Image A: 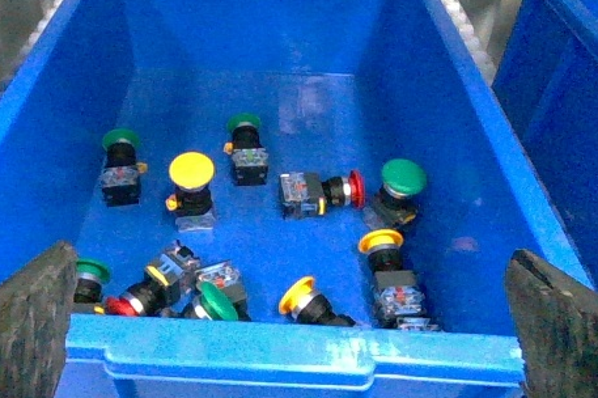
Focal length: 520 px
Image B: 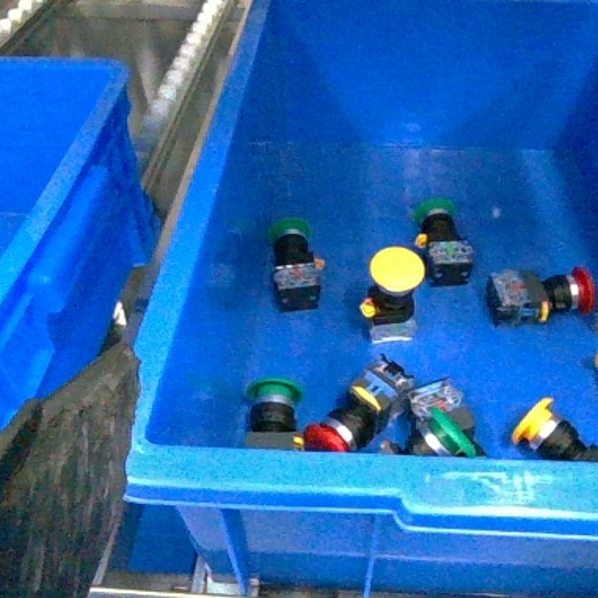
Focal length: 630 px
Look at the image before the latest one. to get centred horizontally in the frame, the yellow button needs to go right.
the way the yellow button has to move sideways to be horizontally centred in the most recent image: left.
